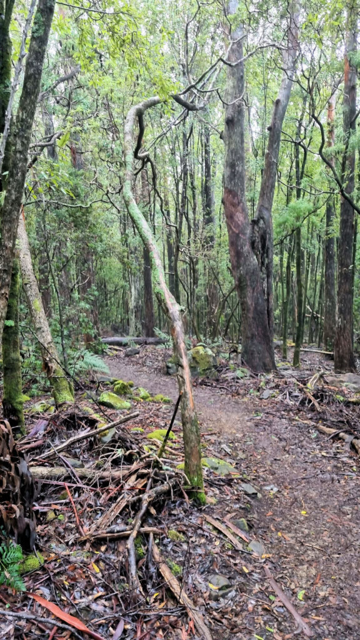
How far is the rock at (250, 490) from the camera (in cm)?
428.5
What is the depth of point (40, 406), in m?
5.336
